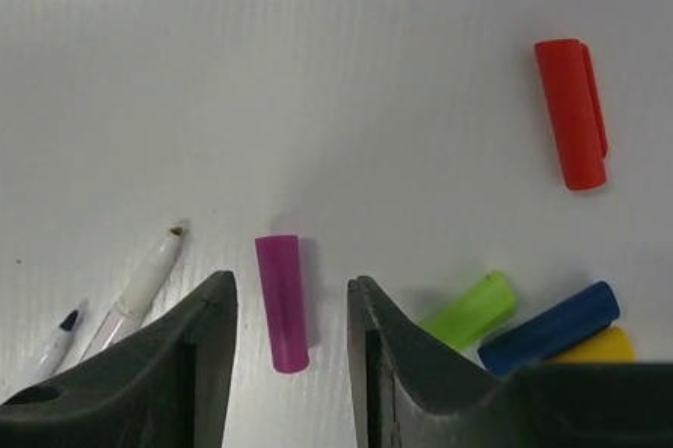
[request] If one sentence says the red cap at (x=563, y=59) is not left of centre and another says the red cap at (x=563, y=59) is not right of centre, which sentence is correct, the second or the first?
[reply] The first
[request] After a horizontal flip of the image, would the green cap at (x=486, y=306) sit on the right side of the magenta cap at (x=278, y=251)?
[reply] No
[request] In the image, which direction should the magenta cap at (x=278, y=251) be nudged to increase its distance from the green cap at (x=486, y=306), right or left?
[reply] Left
